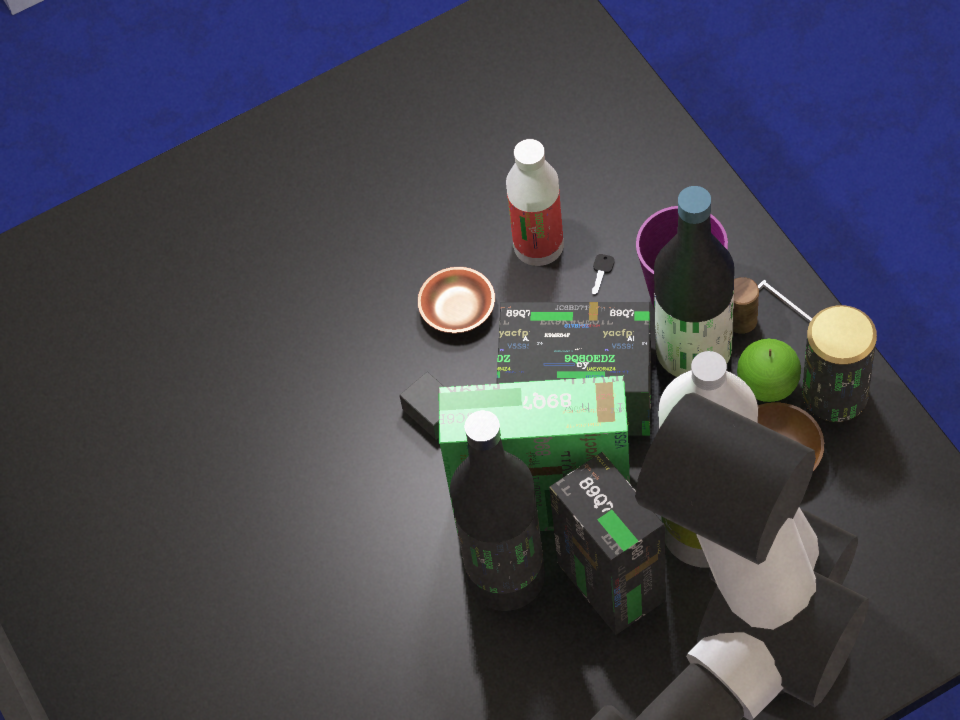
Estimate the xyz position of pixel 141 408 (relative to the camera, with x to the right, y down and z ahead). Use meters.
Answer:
(-0.349, 0.050, 2.335)

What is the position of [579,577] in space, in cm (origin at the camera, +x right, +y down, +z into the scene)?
(9.5, 20.7, 216.2)

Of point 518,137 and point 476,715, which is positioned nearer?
point 476,715

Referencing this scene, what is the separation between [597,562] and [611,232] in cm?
46.1

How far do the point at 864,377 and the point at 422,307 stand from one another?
18.27 inches

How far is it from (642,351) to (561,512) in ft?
0.721

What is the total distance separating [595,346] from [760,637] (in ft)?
1.900

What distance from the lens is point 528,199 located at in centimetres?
228.4

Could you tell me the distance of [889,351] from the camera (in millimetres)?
3159

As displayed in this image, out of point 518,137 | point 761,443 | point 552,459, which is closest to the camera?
point 761,443

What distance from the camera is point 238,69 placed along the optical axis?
11.495 ft

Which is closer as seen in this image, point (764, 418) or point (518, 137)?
point (764, 418)

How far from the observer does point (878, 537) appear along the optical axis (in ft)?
7.206

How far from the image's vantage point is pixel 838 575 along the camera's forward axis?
1.992m

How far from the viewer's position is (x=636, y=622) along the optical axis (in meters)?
2.171

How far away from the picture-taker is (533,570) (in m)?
2.144

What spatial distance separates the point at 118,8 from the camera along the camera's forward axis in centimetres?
358.5
